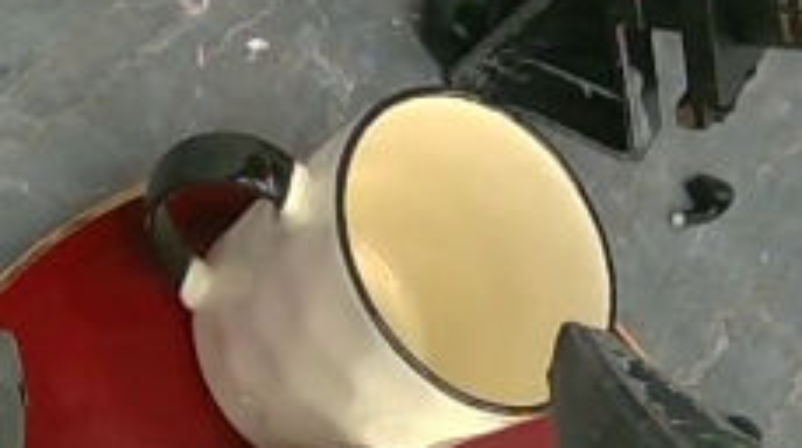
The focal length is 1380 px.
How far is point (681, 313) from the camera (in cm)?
51.8
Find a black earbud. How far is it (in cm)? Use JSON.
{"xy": [712, 197], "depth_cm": 54.2}
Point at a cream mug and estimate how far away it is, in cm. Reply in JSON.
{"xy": [446, 232], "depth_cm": 40.1}
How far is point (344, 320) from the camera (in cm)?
32.8
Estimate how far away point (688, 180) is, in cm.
54.9
